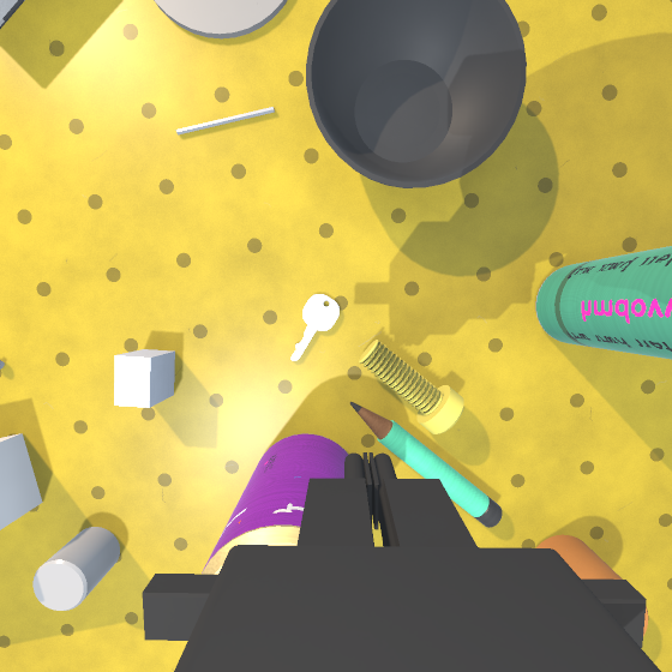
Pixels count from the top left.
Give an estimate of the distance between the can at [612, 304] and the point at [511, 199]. 10.0 centimetres.
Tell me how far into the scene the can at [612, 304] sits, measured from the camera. 16.6 centimetres.
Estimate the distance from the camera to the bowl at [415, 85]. 22.0 centimetres.
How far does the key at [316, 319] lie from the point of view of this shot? 23.3 centimetres.
